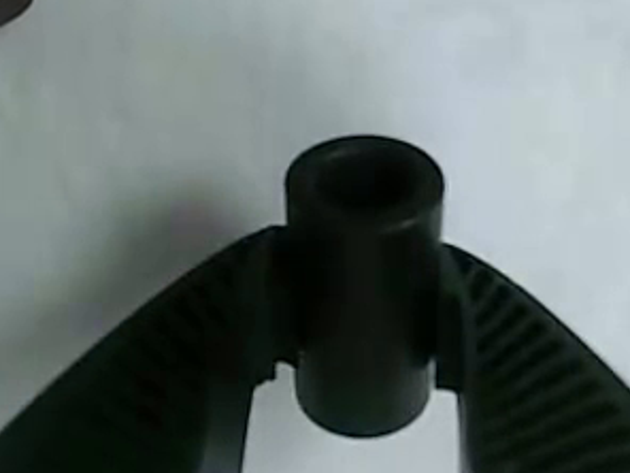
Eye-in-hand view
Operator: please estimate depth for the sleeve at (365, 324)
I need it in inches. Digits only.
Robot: 4.7
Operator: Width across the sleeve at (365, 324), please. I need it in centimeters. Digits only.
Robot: 1.9
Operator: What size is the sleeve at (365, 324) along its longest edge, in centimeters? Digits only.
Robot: 4.1
